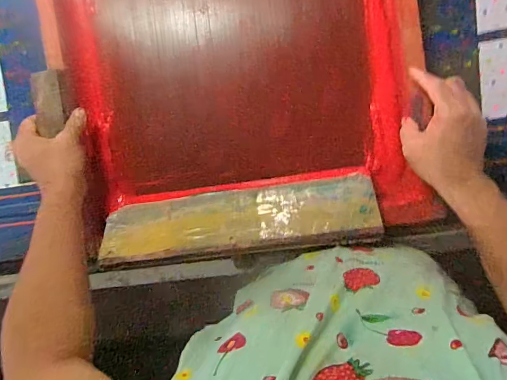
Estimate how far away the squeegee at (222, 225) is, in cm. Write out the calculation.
Opposite edges: (103, 234), (377, 203)
Actual size ≈ 38.4 cm
Size in pixels = √((377 - 103)² + (234 - 203)²) = 276 px
Focal length ≈ 400 px
Distance = focal length × actual size / size in pixels = 400 × 38.4 / 276 = 55.7 cm
